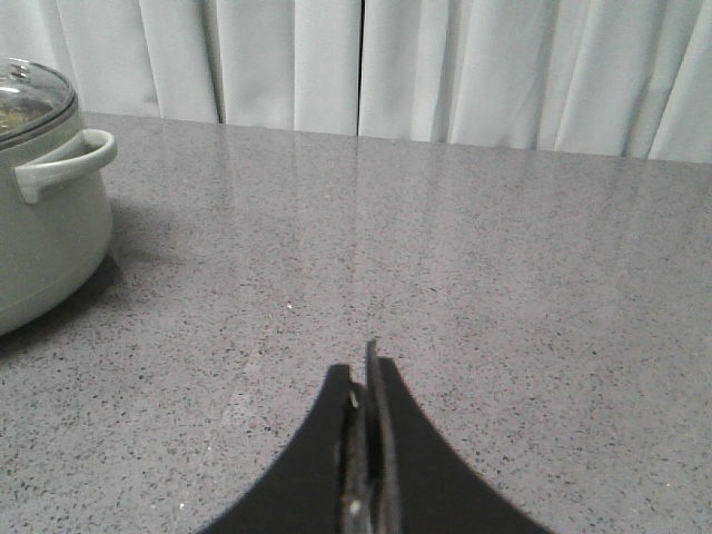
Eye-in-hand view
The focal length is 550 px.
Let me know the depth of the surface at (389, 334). approx. 0.397 m
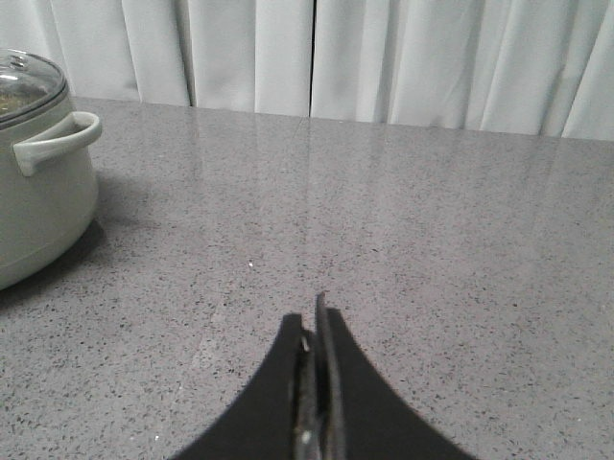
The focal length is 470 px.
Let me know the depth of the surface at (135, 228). approx. 0.463 m
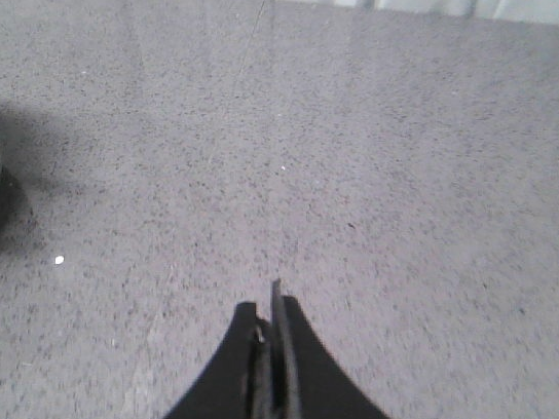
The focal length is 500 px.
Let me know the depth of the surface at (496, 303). approx. 0.347 m
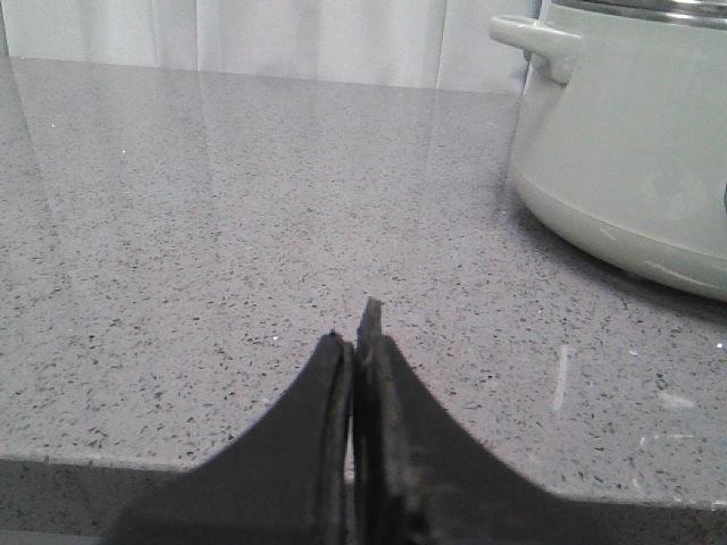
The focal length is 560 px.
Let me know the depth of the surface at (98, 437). approx. 0.190 m
